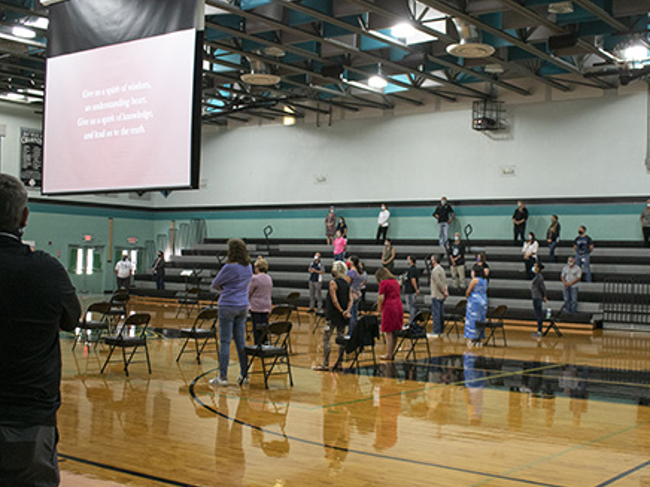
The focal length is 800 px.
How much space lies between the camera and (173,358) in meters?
11.9

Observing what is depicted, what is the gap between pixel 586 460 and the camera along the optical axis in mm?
5819

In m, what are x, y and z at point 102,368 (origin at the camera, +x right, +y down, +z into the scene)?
(-2.84, 1.61, 10.41)

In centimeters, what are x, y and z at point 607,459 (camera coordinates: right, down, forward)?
(215, 165, 586)

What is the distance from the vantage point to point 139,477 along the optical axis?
5.31 meters

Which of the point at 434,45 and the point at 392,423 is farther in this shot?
the point at 434,45

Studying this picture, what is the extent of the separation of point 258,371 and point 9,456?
806 cm

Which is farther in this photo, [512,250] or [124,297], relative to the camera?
[512,250]

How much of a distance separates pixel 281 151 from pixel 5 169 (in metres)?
9.24

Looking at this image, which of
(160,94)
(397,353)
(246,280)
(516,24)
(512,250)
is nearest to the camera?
(160,94)

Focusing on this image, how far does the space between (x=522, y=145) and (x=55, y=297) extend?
20643 millimetres

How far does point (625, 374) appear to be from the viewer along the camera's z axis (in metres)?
10.6

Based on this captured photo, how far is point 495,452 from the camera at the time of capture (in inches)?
241

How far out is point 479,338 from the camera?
46.8 feet

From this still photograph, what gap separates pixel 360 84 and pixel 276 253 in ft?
23.1

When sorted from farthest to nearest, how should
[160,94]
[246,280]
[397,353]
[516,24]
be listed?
[516,24], [397,353], [246,280], [160,94]

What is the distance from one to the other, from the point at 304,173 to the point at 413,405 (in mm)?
19502

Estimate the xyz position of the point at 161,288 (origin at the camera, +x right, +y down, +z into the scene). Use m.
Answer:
(-5.12, 1.43, 25.60)

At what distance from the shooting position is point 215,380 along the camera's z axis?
9.58 meters

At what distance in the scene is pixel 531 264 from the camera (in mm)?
19746

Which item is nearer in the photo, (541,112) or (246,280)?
(246,280)

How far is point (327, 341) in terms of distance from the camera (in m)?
10.7

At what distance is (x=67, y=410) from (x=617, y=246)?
16068mm
